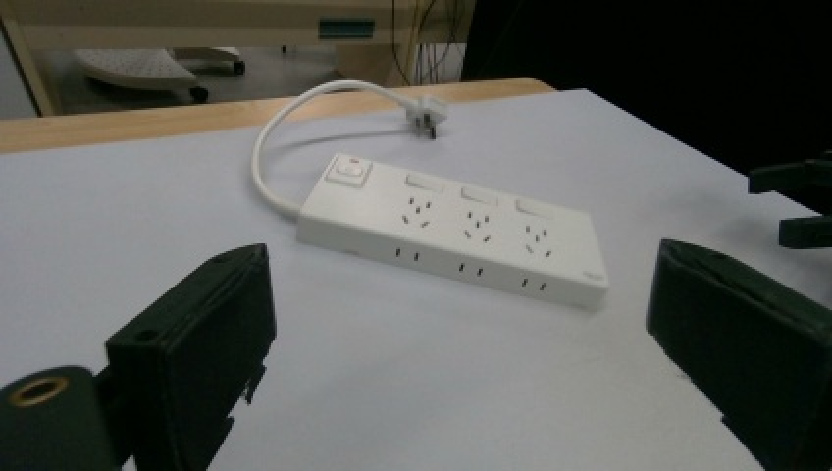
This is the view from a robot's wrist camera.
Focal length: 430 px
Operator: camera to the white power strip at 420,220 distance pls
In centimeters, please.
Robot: 29.8
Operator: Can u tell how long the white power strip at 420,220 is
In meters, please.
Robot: 0.211
